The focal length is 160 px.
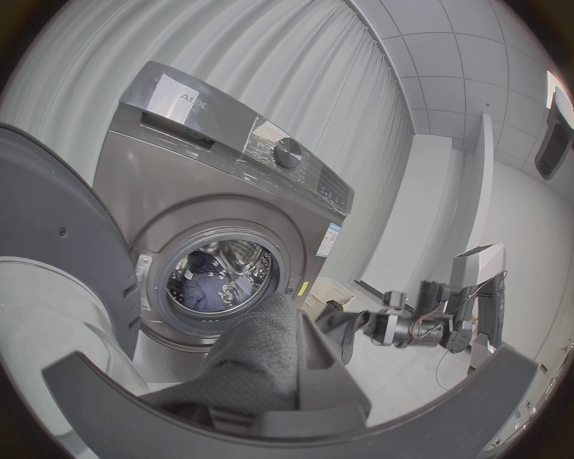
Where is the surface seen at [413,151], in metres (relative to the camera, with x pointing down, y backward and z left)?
(-1.362, -2.056, -2.212)

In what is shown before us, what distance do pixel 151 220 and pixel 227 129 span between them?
188 millimetres

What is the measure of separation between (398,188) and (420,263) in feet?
4.09

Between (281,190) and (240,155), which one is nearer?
(240,155)

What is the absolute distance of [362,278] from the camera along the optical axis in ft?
7.78

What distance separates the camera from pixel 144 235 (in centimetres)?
20.0

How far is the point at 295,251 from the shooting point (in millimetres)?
414

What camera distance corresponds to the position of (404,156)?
1.98 metres

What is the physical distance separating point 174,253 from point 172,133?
0.648ft

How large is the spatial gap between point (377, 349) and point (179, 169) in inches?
60.17

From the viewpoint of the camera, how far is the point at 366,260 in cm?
225.0

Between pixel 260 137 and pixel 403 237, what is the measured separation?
102.67 inches

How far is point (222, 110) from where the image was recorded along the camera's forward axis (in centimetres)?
19.4

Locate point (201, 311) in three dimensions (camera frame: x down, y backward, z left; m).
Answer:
(0.252, -0.399, 0.261)

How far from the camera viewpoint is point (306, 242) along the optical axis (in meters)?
0.41

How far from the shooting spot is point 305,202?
14.00 inches

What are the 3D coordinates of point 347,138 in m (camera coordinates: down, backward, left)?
(-0.740, -1.110, -0.493)

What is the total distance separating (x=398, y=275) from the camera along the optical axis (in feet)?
6.56

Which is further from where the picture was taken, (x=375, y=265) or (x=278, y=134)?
(x=375, y=265)

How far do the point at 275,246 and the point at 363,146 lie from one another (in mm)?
1427

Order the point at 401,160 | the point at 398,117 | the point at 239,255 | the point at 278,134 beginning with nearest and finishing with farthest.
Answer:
the point at 278,134 → the point at 239,255 → the point at 398,117 → the point at 401,160

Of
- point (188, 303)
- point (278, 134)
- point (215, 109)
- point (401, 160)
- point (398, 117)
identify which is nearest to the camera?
point (215, 109)

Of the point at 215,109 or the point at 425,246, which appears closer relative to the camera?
the point at 215,109
